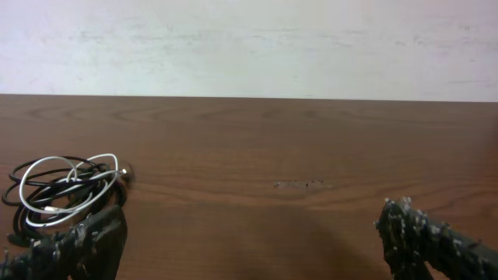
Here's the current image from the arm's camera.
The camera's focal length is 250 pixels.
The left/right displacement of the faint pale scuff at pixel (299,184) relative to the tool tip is 7.2 cm right.
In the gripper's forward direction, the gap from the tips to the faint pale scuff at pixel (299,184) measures 22.1 cm.
